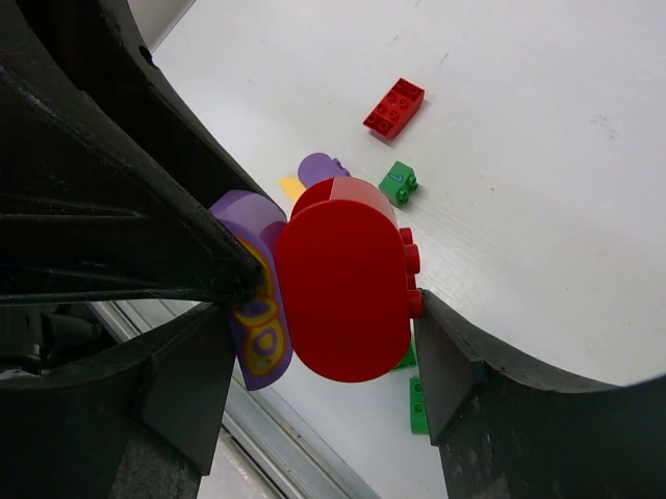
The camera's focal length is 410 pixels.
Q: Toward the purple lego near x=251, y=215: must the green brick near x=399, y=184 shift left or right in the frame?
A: Left
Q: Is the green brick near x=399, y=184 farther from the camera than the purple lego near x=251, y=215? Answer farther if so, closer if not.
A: Farther
